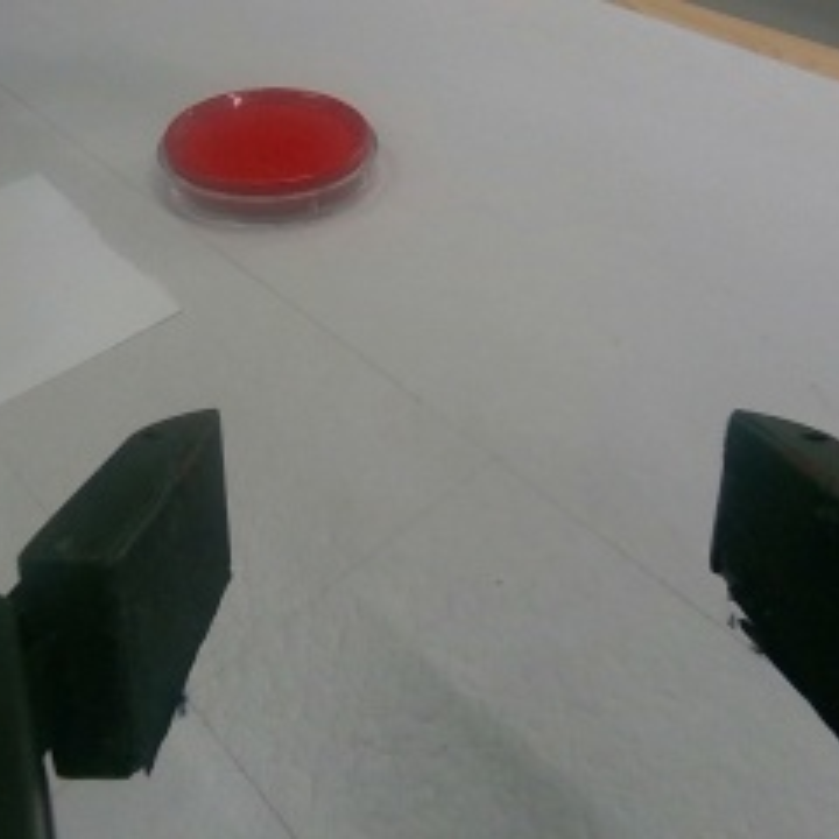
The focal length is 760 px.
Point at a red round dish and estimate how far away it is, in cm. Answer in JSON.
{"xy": [267, 141], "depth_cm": 27.9}
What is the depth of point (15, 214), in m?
0.265
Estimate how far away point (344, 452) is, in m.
0.194
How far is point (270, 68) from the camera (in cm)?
35.4
